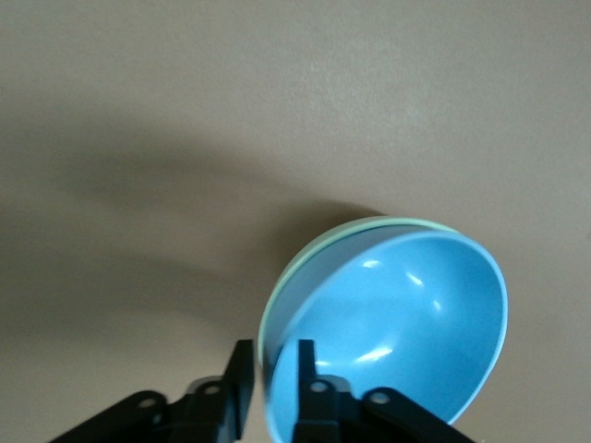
estimated depth of the green bowl at pixel (278, 305) - 170 mm
